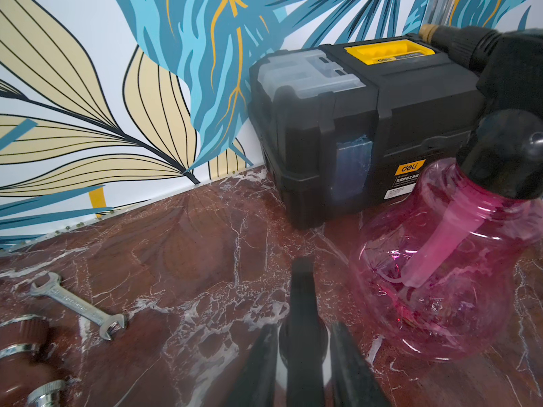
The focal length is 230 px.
fingertips to the silver wrench at (50,289) along approach axis (mm) = 149
planar gripper move to the black-and-yellow toolbox at (360,111) (mm) = 62 to the right, then 59 up
TCP to the black-and-yellow toolbox at (360,111) along tool axis (mm) = 197
left/right shift for the silver wrench at (50,289) (mm) = 319 to the left
